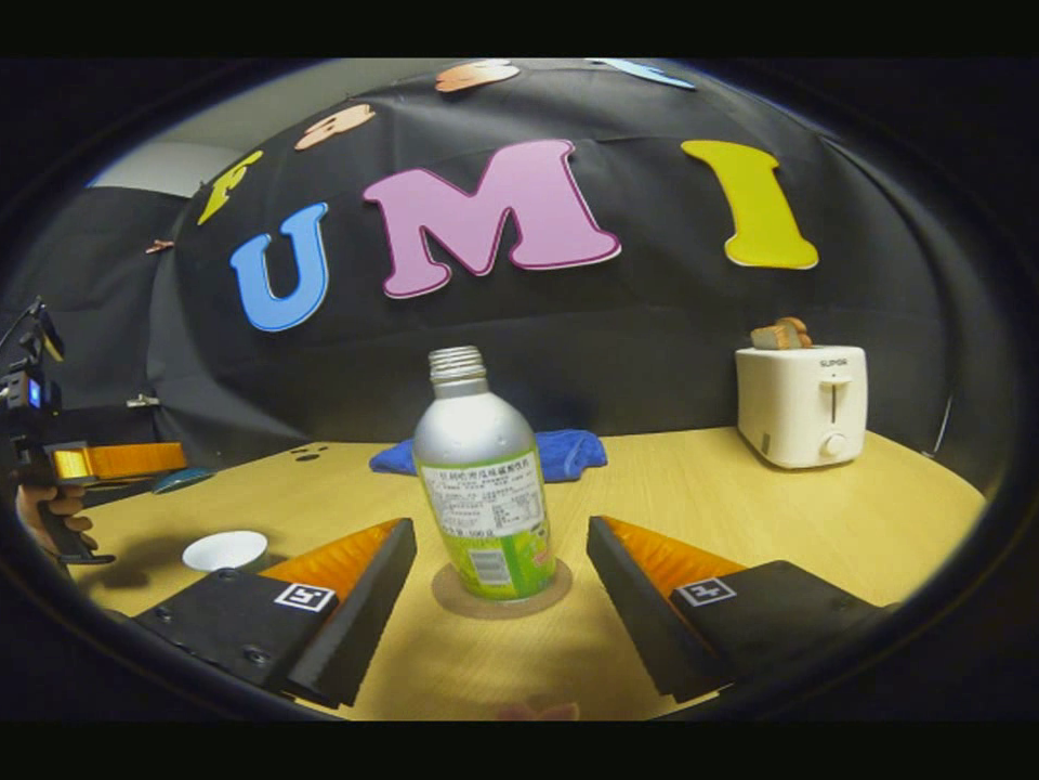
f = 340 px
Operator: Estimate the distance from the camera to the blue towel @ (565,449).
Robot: Depth: 45.4 cm.
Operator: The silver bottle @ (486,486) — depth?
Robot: Around 17.8 cm.
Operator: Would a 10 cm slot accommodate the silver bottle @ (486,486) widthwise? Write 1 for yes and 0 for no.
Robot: 1
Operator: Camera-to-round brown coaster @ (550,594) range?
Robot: 20.9 cm or so.
